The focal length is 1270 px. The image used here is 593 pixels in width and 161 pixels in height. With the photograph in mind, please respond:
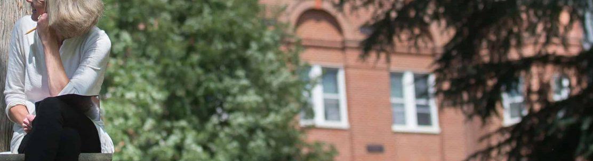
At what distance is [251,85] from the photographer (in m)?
23.1

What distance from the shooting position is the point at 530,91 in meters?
17.3

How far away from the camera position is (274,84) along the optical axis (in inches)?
929

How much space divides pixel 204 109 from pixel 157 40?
1.52 meters

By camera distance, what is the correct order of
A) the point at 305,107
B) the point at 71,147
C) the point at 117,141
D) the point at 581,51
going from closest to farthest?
the point at 71,147 → the point at 581,51 → the point at 117,141 → the point at 305,107

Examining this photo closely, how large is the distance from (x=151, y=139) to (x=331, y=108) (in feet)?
44.0

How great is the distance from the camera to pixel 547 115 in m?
17.0

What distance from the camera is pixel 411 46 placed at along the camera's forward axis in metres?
18.0

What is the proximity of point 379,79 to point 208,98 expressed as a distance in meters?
12.5

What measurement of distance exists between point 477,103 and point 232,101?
6374 millimetres

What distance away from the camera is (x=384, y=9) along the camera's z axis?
1757cm

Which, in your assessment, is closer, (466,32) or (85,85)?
(85,85)

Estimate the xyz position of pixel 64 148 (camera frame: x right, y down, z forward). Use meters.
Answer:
(-0.94, 0.27, 5.10)

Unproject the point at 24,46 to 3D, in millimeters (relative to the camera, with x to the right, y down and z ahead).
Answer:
(-1192, -149, 5493)

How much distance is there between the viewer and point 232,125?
22.4 m

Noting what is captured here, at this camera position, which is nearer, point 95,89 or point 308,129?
point 95,89

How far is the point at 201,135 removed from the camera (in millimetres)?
22025

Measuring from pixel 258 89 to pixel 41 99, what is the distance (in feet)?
58.7

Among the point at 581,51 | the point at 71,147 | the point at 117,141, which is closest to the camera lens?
the point at 71,147

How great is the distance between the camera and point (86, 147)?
212 inches

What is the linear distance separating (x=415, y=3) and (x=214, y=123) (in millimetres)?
6665

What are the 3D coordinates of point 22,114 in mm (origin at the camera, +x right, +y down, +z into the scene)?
(-1180, 146, 5390)

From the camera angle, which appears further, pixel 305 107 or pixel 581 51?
pixel 305 107
